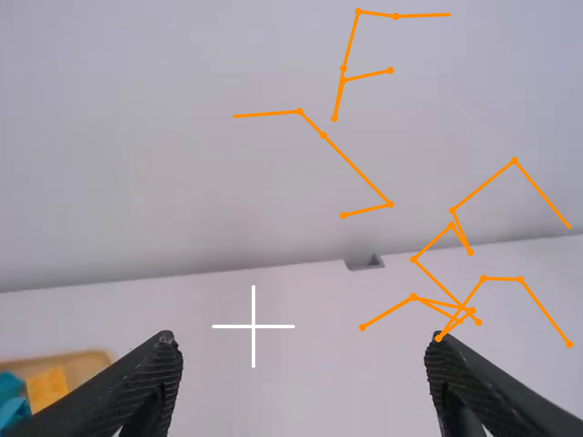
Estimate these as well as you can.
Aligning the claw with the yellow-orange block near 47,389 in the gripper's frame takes 25.3 centimeters to the left and 23.5 centimeters down.
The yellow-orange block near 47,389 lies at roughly 35.4 centimeters from the camera.
